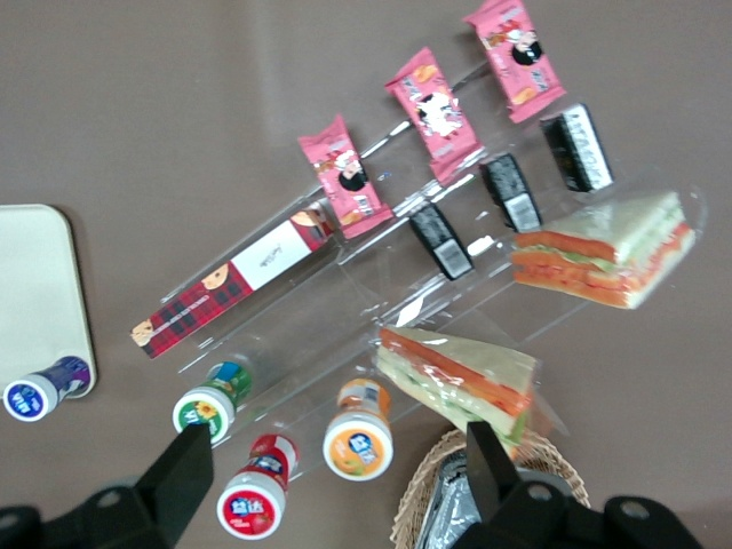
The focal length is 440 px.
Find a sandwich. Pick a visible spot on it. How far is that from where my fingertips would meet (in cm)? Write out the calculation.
Where the fingertips would meet: pixel (343, 426), depth ≈ 15.5 cm
Sandwich: pixel (606, 254), depth ≈ 29.1 cm
Forward = object depth − fingertip depth = 29.1 − 15.5 = 13.6 cm
Right of the fingertips ≈ 16.6 cm
Down from the fingertips ≈ -6.7 cm
Total distance = √(forward² + right² + down²) = √(13.6² + 16.6² + (-6.7)²) = 22.5 cm
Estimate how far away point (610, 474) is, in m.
0.595
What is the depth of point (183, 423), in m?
0.422
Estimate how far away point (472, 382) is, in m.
0.339
